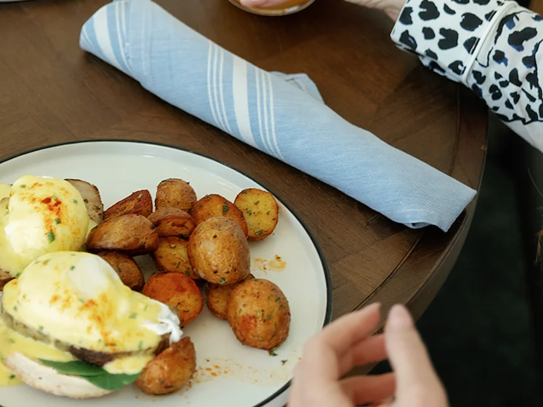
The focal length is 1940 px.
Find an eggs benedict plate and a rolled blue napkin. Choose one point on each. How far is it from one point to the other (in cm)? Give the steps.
Eggs benedict plate: at (91, 310), depth ≈ 112.4 cm
Rolled blue napkin: at (269, 110), depth ≈ 131.5 cm
Offset across the image ≈ 16.1 cm
Depth offset = 131.5 - 112.4 = 19.1 cm
Straight-line distance = √(offset across the image² + depth offset²) = √(16.1² + 19.1²) = 25.0 cm
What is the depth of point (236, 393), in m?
1.15
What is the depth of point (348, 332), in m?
1.12
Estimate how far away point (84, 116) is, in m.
1.36
